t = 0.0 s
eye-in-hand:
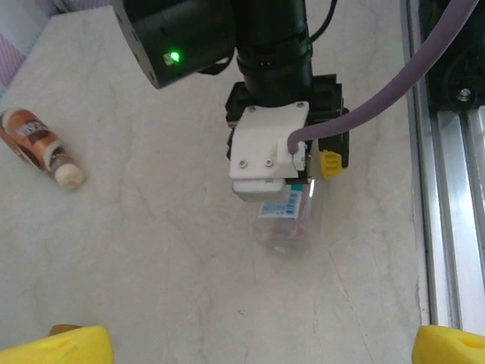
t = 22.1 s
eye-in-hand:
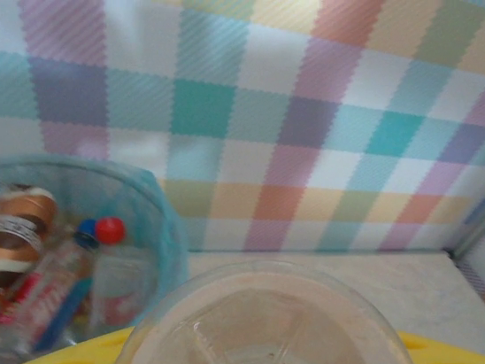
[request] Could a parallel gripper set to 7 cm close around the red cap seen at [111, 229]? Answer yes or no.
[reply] Yes.
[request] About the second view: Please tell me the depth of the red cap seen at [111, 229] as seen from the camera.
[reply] 37.6 cm from the camera.
